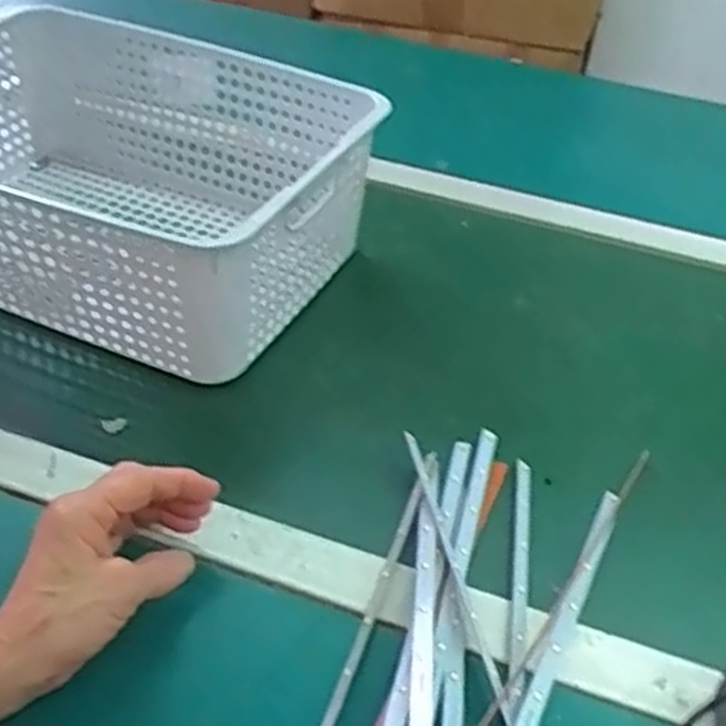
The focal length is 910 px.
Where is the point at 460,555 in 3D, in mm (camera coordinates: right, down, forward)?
(56, 110, 513)

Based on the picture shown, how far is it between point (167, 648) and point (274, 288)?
0.257m

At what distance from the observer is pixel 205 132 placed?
80.3cm

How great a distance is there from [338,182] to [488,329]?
0.166 meters

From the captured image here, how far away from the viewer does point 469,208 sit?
0.829 meters

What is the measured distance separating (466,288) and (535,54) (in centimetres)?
149.1

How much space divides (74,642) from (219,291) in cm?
23.0

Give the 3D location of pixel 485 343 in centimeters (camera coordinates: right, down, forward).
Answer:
(9.5, -1.5, 70.8)

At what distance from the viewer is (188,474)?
481mm

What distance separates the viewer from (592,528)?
539mm

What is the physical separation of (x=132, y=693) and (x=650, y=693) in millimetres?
262

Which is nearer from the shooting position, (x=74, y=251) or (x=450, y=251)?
(x=74, y=251)

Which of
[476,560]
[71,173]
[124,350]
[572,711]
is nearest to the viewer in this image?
[572,711]

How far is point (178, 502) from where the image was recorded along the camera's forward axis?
485 mm

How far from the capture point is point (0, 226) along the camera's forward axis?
1.972 ft

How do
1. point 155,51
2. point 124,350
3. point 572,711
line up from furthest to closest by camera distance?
point 155,51, point 124,350, point 572,711

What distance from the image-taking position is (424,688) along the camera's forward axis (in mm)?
418

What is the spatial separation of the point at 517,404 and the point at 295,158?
0.284m

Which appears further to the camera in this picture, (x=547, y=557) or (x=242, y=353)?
(x=242, y=353)

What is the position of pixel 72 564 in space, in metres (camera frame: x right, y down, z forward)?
(-0.138, 0.096, 0.426)

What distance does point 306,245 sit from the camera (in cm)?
64.8

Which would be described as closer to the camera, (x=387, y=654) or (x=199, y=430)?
(x=387, y=654)

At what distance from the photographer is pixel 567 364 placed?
2.316 ft
